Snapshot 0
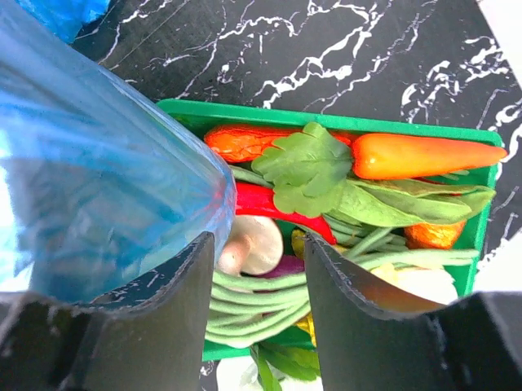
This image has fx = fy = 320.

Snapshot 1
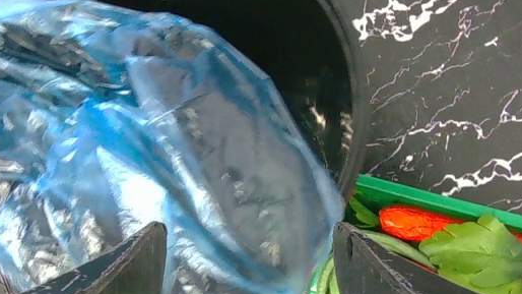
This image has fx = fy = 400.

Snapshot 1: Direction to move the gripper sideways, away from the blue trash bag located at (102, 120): right.
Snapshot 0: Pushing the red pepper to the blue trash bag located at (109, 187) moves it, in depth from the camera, closer
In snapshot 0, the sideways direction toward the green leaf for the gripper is right.
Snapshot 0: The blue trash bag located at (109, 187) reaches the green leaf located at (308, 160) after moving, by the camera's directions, 9 centimetres right, 3 centimetres up and 21 centimetres forward.
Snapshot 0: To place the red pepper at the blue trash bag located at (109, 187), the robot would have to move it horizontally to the left in the image.
